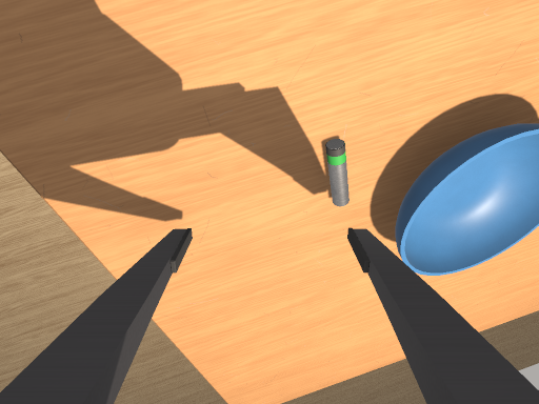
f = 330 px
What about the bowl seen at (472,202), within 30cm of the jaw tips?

yes

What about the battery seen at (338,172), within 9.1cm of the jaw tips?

yes

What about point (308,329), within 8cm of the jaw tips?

no

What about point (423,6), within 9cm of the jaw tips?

no

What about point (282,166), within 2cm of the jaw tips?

no

